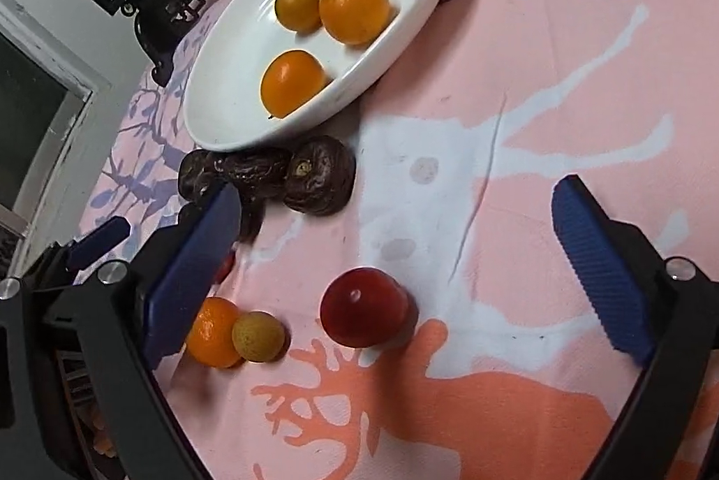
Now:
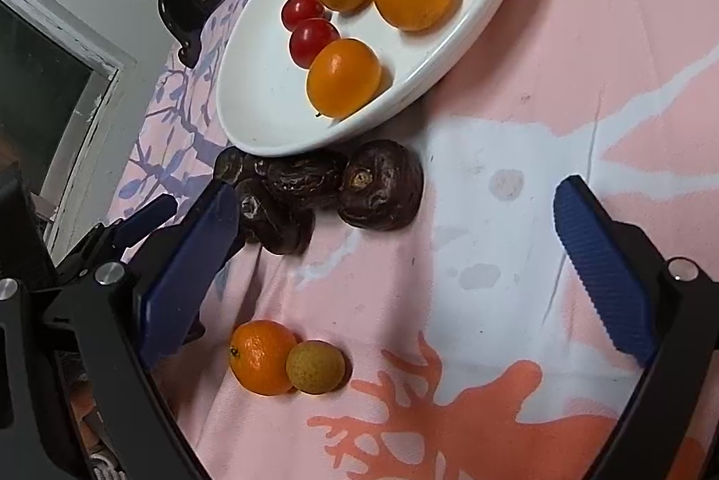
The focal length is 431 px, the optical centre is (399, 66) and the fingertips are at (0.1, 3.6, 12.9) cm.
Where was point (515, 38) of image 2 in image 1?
[440, 48]
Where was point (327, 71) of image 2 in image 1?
[277, 78]
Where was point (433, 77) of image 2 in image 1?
[366, 81]
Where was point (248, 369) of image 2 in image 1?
[198, 340]
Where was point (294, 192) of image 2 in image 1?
[245, 180]
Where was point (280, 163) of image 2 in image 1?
[234, 157]
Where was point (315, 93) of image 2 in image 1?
[267, 97]
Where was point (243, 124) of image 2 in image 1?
[206, 128]
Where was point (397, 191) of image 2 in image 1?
[332, 177]
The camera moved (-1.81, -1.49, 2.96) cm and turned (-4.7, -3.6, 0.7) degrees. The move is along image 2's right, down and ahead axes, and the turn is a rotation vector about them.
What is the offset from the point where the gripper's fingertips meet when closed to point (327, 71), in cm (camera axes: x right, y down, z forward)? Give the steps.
Match in image 1: (277, 78)
Lens distortion: small
Without the rotation = (277, 78) rotated by (4.7, 3.6, -0.7) degrees = (306, 44)
Parallax in y = 44 − 71 = -27 px
Pixels from centre = 44 − 66 = -22 px
Depth = (focal length × move down − pixels from centre × move ahead) / parallax = (431 × (-1.49) − (-22) × 2.96) / (-27) = (-642.19 − (-65.12)) / (-27) = -577.07 / (-27) = 21.4 cm
Right of the camera = (x − centre x) × depth / focal length = (327 − 399) × 21.4 / 431 = -3.6 cm
Down from the camera = (y − centre y) × depth / focal length = (71 − 66) × 21.4 / 431 = 0.2 cm
From the fingertips = (right, down, depth) − fingertips = (-3.6, 0.2, 21.4) − (0.1, 3.6, 12.9) = (-3.7, -3.4, 8.5) cm
Is that point where the fingertips would close? no
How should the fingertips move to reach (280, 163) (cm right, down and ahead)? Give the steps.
Match in image 1: (234, 157)
Lens distortion: small
Without the rotation = (234, 157) rotated by (4.7, 3.6, -0.7) degrees = (267, 121)
Parallax in y = 121 − 163 = -42 px
Pixels from centre = 121 − 66 = 55 px
Depth = (focal length × move down − pixels from centre × move ahead) / parallax = (431 × (-1.49) − 55 × 2.96) / (-42) = (-642.19 − 162.8) / (-42) = -804.99 / (-42) = 19.2 cm
Right of the camera ≈ -5.6 cm
Down from the camera ≈ 4.6 cm
From the fingertips = (right, down, depth) − fingertips = (-5.6, 4.6, 19.2) − (0.1, 3.6, 12.9) = (-5.7, 1.0, 6.3) cm
Is that point where the fingertips would close? no
